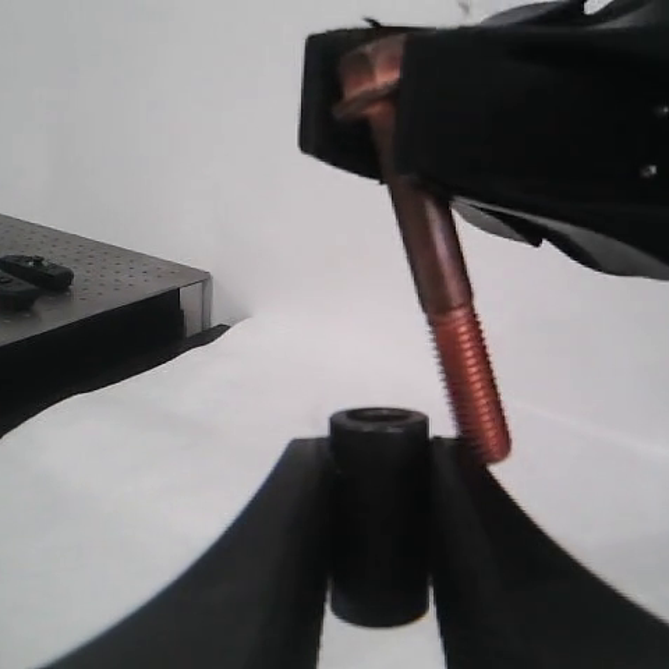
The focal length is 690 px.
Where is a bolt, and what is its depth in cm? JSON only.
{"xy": [442, 298], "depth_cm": 12.5}
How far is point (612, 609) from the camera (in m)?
0.07
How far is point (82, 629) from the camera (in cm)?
42.5
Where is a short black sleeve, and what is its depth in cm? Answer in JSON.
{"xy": [379, 520], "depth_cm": 10.8}
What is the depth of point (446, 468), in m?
0.10
